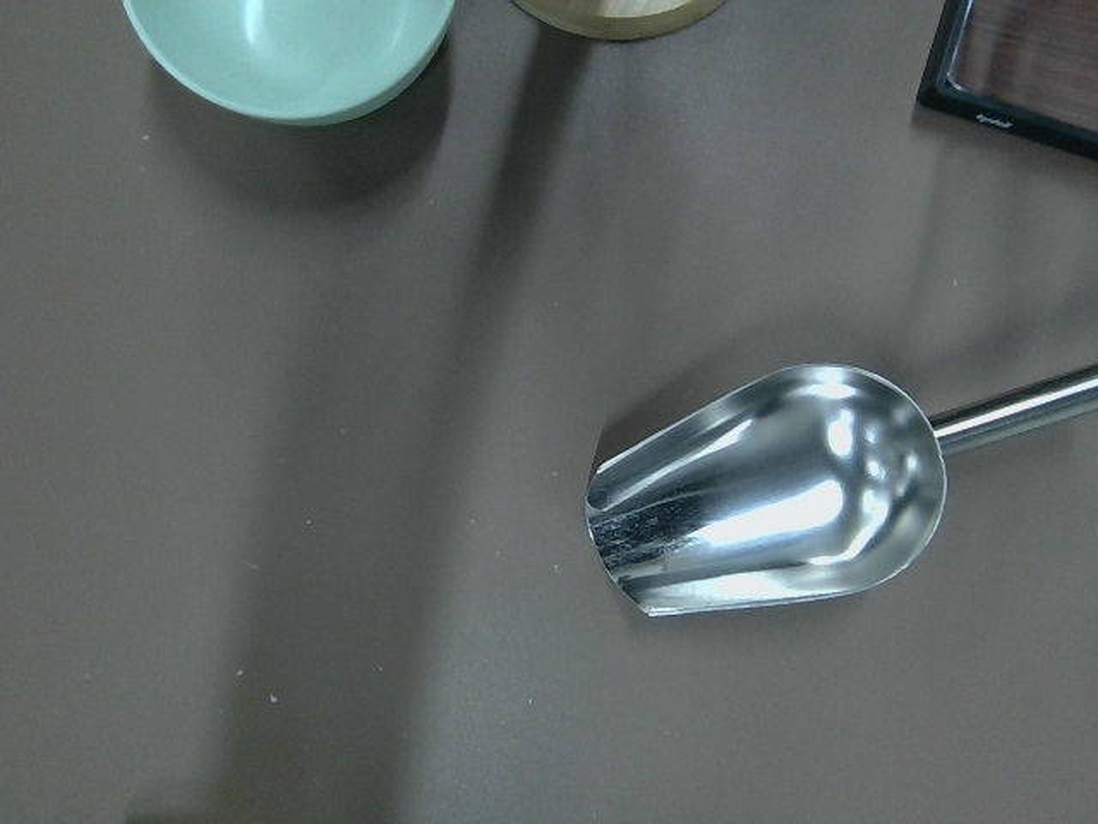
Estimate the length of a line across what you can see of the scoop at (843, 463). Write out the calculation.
Real size: about 9.7 cm
Opposite edges: (833, 365), (858, 590)
Size in pixels = sqrt((858 - 833)^2 + (590 - 365)^2) = 226 px
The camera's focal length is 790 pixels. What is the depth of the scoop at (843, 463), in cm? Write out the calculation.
Distance from the camera = focal length * real size / size in pixels = 790 * 9.7 / 226 = 33.9 cm
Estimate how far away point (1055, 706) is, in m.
0.369
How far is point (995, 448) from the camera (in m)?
0.364
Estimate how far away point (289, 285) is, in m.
0.361
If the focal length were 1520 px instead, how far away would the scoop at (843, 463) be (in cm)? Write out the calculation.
Distance from the camera = focal length * real size / size in pixels = 1520 * 9.7 / 226 = 65.2 cm
